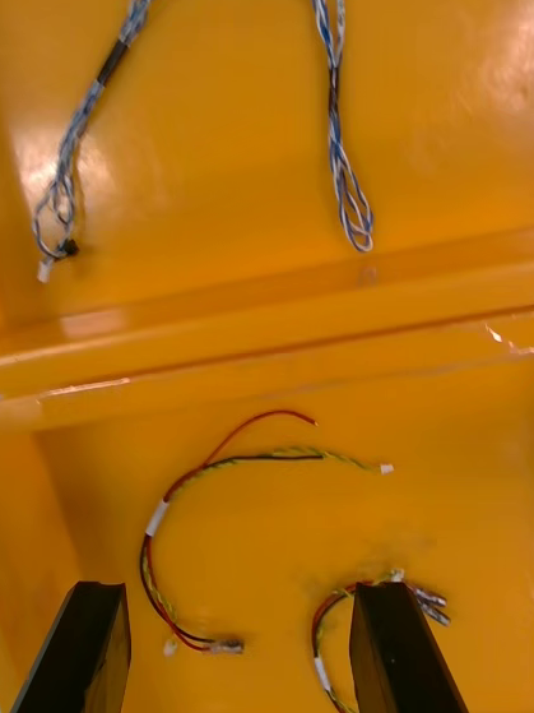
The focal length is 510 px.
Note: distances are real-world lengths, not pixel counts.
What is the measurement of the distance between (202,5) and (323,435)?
20.2 centimetres

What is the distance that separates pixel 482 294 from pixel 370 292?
37mm

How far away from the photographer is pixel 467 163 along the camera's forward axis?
0.220 metres

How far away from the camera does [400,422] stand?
0.251m

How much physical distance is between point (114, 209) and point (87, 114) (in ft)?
0.139

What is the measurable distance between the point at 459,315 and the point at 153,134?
153 mm

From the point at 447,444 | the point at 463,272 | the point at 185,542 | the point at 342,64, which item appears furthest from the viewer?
the point at 185,542

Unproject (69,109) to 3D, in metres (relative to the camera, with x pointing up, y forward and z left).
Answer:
(0.113, 0.223, 0.090)

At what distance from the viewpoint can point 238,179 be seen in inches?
8.92

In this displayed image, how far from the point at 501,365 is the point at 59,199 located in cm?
22.3

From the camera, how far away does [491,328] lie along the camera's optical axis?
173mm

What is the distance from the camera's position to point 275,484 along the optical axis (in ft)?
0.862

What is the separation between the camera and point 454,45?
0.209m

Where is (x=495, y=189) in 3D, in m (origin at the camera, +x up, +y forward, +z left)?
(0.073, 0.223, -0.100)

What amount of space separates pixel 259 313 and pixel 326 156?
0.090 metres

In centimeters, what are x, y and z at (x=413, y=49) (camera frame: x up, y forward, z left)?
(12.8, 21.0, -6.1)

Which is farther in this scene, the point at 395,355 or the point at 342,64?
the point at 342,64

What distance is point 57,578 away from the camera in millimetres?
268

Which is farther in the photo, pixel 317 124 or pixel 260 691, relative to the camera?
pixel 260 691

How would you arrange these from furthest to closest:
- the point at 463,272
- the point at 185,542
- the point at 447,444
the point at 185,542, the point at 447,444, the point at 463,272

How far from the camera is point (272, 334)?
7.06 inches

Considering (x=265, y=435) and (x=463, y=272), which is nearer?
(x=463, y=272)

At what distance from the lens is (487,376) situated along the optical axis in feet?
0.799
